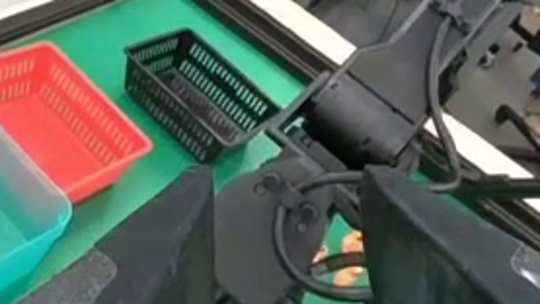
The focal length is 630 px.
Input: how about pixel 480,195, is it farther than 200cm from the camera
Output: Nope
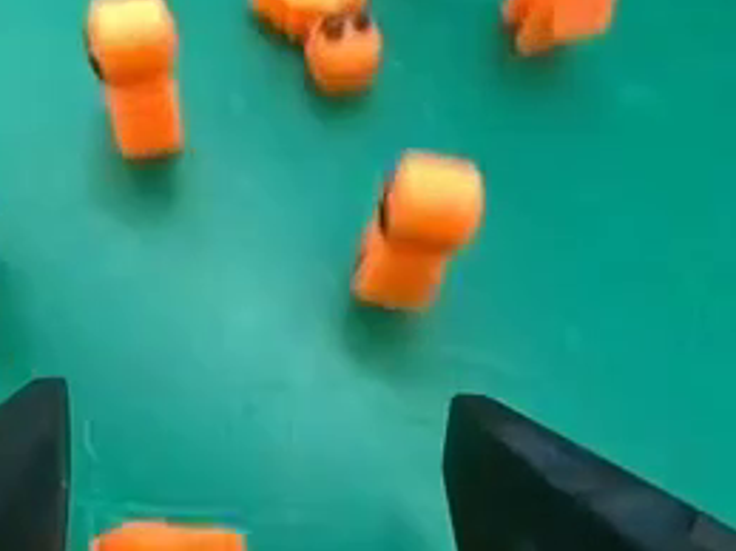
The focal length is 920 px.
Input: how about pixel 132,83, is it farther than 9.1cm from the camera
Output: Yep
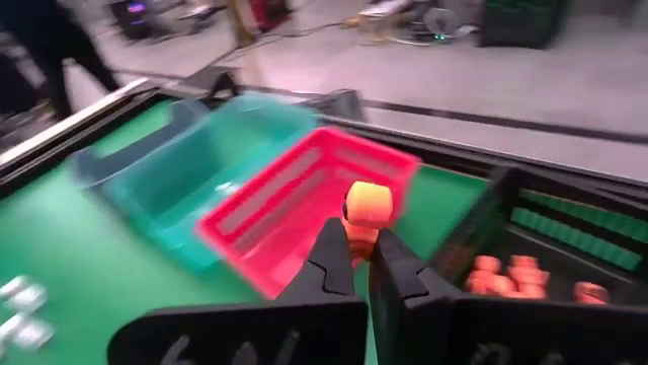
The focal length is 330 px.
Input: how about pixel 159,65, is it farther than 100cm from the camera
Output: Yep
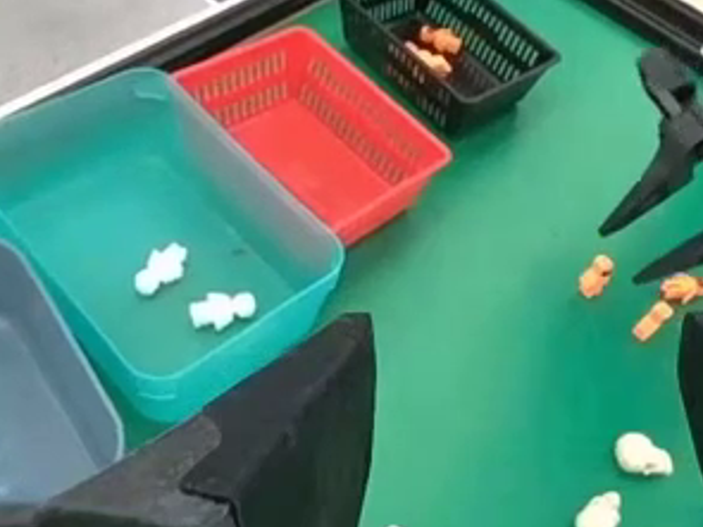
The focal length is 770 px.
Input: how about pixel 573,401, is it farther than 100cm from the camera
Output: Nope
